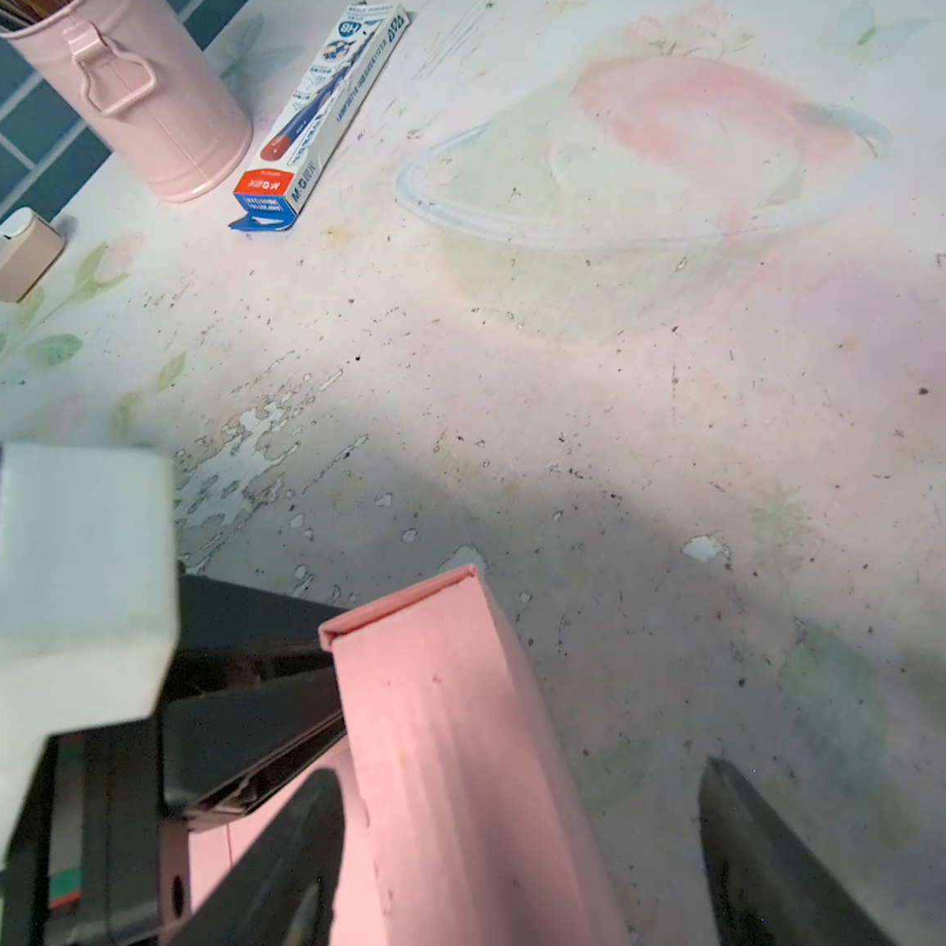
Q1. Compute the real length of the box at (x=314, y=119).
1) 20 cm
2) 42 cm
A1. 1)

